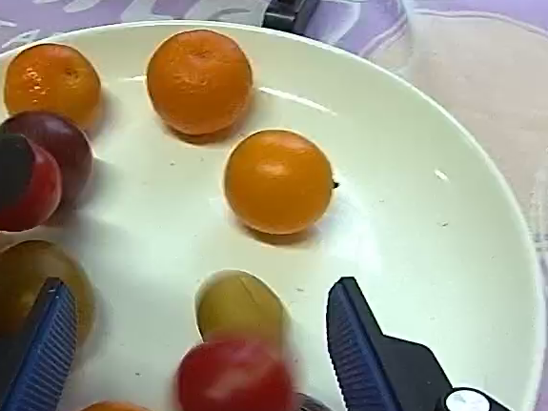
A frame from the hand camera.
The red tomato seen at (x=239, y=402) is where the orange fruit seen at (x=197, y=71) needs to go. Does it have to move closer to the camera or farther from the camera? Closer.
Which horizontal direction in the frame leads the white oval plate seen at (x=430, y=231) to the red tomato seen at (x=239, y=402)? Left.
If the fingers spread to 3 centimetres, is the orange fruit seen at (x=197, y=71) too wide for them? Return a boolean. True
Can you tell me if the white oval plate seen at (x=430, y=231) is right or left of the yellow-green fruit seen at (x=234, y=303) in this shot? Right.
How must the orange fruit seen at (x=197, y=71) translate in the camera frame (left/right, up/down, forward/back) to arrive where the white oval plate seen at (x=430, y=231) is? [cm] 9 centimetres right, 6 centimetres down and 3 centimetres back.
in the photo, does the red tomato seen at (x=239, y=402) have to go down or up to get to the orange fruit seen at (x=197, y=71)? Up.
